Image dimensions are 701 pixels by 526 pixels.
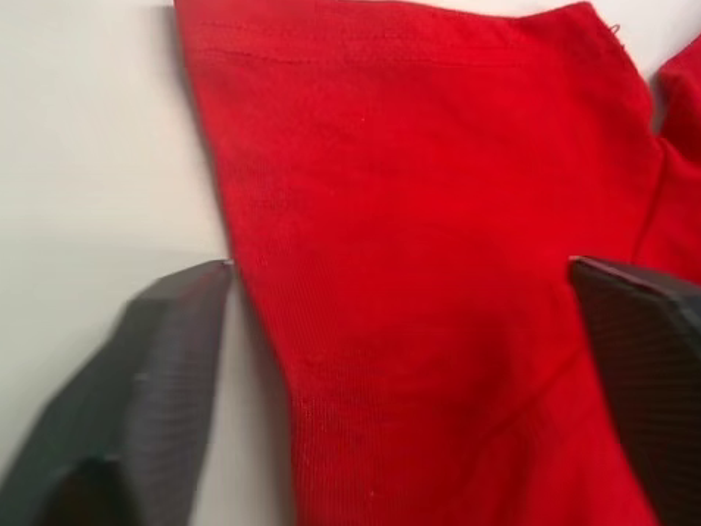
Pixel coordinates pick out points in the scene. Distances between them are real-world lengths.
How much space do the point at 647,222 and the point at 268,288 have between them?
0.096m

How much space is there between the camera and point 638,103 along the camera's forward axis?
0.147 metres

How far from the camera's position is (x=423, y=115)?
131 millimetres

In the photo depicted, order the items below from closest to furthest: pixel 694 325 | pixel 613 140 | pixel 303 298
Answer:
pixel 694 325, pixel 303 298, pixel 613 140

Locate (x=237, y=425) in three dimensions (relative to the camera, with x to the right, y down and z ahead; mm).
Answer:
(-19, 27, 99)

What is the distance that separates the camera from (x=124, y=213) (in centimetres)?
10.9

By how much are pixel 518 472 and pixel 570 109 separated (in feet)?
0.300

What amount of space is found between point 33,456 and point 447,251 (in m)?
0.080

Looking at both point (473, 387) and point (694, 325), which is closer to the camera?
point (694, 325)

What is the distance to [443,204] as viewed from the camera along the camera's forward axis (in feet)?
0.400

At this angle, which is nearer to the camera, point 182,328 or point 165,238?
point 182,328

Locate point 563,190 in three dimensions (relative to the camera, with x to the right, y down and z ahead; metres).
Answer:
(0.050, -0.017, 0.137)

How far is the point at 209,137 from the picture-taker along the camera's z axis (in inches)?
4.66

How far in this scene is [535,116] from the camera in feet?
0.465

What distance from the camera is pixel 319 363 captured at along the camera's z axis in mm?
96

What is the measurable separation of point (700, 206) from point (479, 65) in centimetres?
6.4

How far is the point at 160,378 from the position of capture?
67mm

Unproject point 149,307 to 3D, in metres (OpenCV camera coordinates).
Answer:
(-0.026, 0.006, 0.074)

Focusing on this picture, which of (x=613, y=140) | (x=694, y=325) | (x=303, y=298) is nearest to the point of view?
(x=694, y=325)

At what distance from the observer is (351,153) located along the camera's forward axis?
0.389 feet

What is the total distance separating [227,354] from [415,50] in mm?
84

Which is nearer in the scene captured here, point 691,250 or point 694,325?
point 694,325
